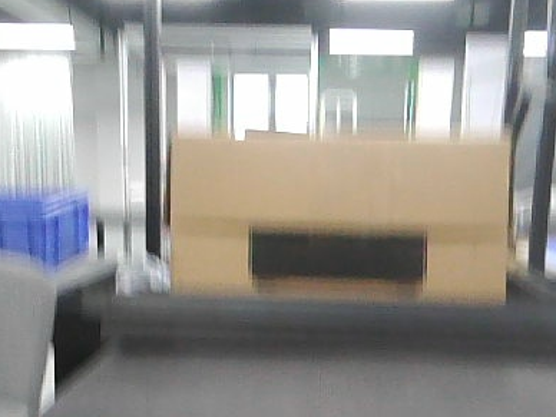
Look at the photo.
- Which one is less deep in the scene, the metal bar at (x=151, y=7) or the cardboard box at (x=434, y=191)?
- The cardboard box
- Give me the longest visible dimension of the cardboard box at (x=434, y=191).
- About 1.5 ft
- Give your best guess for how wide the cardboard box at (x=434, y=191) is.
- About 0.7 ft
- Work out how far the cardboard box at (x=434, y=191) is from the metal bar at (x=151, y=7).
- About 2.8 ft
